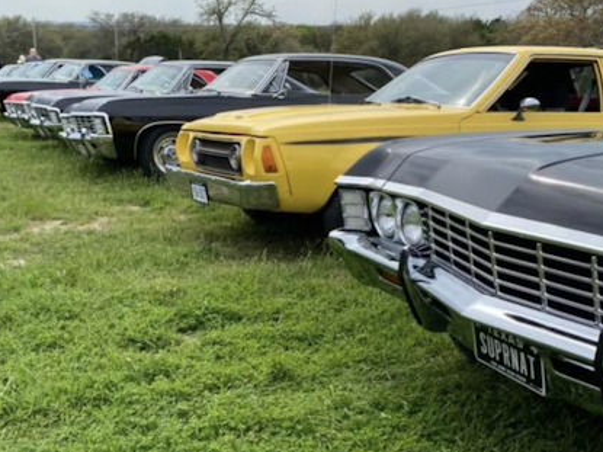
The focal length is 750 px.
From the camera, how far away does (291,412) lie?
115 inches

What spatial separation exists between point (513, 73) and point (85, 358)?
368 centimetres

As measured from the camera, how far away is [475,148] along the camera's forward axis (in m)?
2.90

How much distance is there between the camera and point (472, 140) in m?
3.16

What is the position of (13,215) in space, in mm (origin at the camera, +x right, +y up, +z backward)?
(-2566, 92, -6534)

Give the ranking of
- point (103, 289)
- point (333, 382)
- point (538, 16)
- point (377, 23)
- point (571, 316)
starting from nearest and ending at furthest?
point (571, 316)
point (333, 382)
point (103, 289)
point (538, 16)
point (377, 23)

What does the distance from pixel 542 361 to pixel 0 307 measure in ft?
9.63

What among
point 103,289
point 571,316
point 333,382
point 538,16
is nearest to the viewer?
point 571,316

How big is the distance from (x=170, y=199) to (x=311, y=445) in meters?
4.81

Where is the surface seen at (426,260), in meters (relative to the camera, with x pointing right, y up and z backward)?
(0.45, -0.13, -2.76)

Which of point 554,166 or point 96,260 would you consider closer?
point 554,166

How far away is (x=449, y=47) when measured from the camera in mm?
38643

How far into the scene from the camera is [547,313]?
2.22 m

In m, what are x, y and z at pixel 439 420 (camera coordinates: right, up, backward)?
(0.53, -0.75, -2.91)

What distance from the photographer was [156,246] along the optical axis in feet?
17.8

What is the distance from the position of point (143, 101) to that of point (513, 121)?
420 cm

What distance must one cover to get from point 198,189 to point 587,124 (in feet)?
9.41

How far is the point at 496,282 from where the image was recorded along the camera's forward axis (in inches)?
94.7

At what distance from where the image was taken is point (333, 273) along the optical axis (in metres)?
4.79

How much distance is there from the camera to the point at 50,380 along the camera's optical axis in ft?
10.2

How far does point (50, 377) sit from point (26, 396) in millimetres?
195

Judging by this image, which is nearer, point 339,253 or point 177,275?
point 339,253

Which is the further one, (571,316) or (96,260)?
(96,260)
